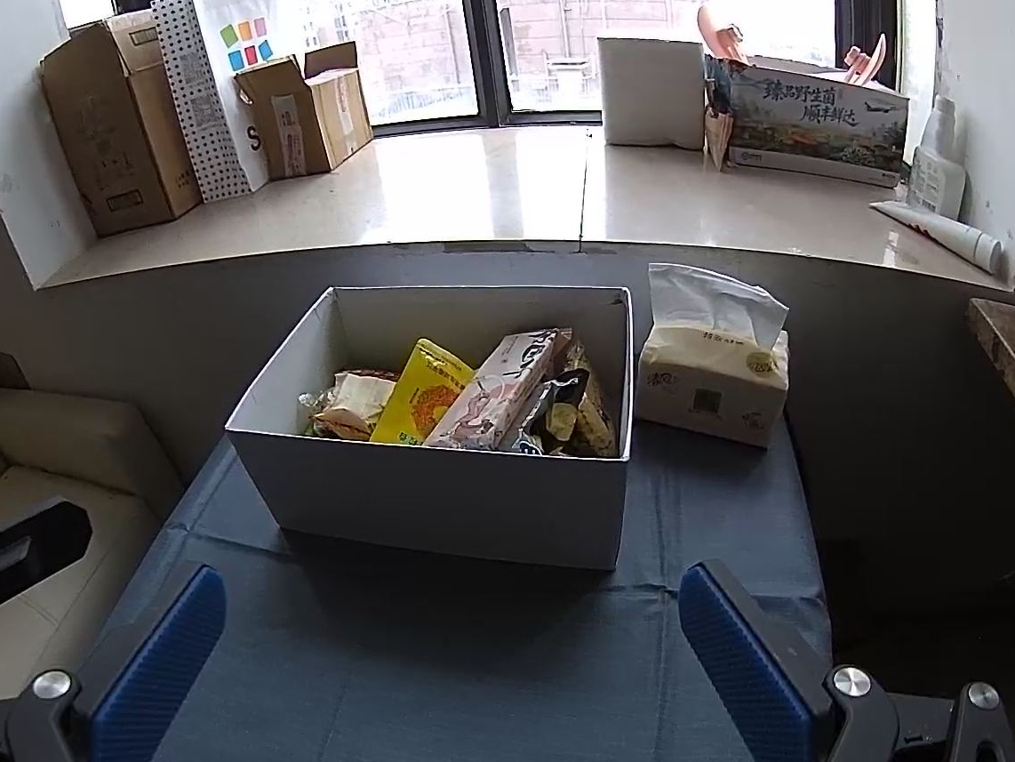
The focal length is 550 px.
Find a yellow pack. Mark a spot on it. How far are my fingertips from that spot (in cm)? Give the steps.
Where the fingertips would meet: at (451, 561), depth ~ 12.9 cm
Yellow pack: at (426, 393), depth ~ 42.7 cm
Forward = object depth - fingertip depth = 42.7 - 12.9 = 29.8 cm
Right of the fingertips ~ -1.7 cm
Down from the fingertips ~ -5.0 cm
Total distance = sqrt(forward**2 + right**2 + down**2) = sqrt(29.8**2 + (-1.7)**2 + (-5.0)**2) = 30.3 cm
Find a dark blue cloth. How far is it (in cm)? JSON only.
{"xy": [457, 756], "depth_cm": 29.7}
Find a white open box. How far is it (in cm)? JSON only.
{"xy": [448, 498], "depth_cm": 36.5}
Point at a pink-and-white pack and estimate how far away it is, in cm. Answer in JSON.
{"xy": [496, 393], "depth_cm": 42.2}
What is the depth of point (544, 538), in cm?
37.3
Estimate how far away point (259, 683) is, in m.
0.350
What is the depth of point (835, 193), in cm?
56.8
